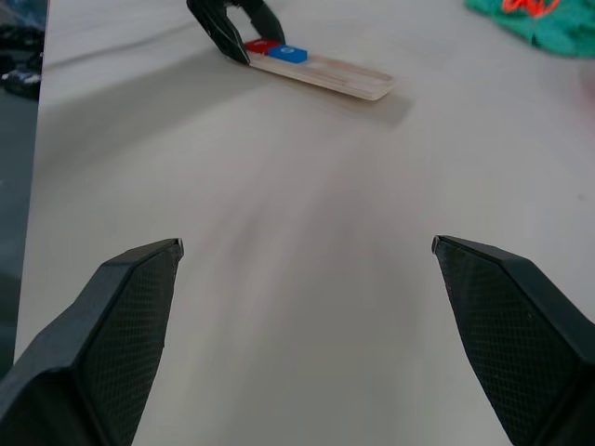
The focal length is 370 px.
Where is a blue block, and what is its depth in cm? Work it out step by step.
Location: (288, 53)
Opposite edges: (269, 49), (306, 58)
Apparent span = sqrt((306 - 269)**2 + (58 - 49)**2) = 38 px
Real span ~ 4.3 cm
Depth = focal length * real span / apparent span = 370 * 4.3 / 38 = 41.9 cm
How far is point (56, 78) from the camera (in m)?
0.359
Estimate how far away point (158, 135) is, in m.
0.303
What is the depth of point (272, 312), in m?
0.192
